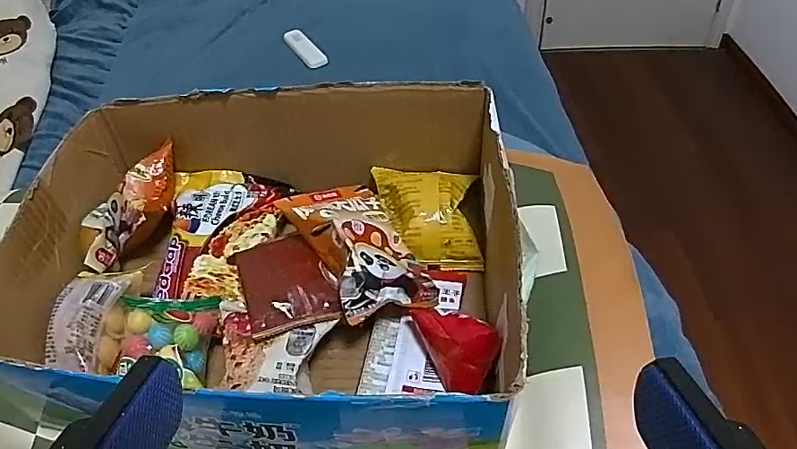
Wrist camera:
Suppose a laser rangefinder on the camera measures both. Which reflection returns later, the white remote or the dark-red packet at x=287, y=288?
Options: the dark-red packet | the white remote
the white remote
If an editor dragged the two together until they overlapped, respecting occlusion by depth, which of the dark-red packet at x=287, y=288 or the white remote would stay fully visible?
Options: the white remote | the dark-red packet
the dark-red packet
